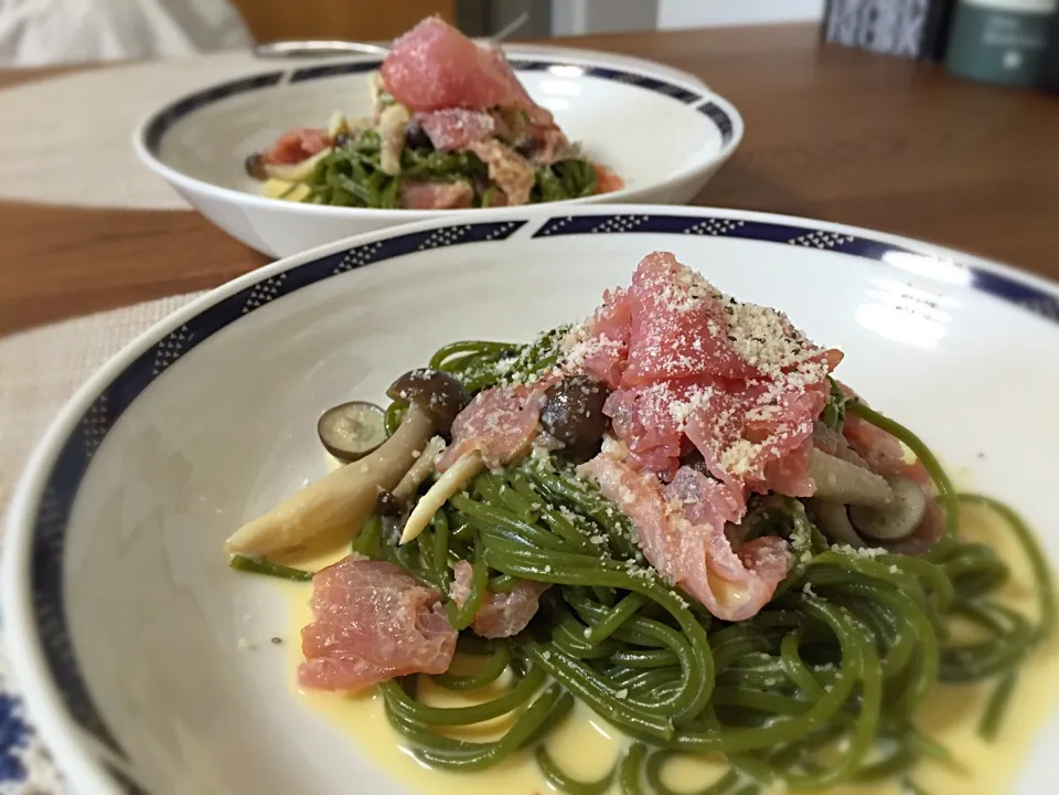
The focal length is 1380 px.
Quick check: how far is the brown mushroom cap located at 431,394 from the sliced mushroom located at 357,476? Answer: 0.9 inches
What depth does the camera see the sliced mushroom located at 357,476 at? Answer: 11.4 inches
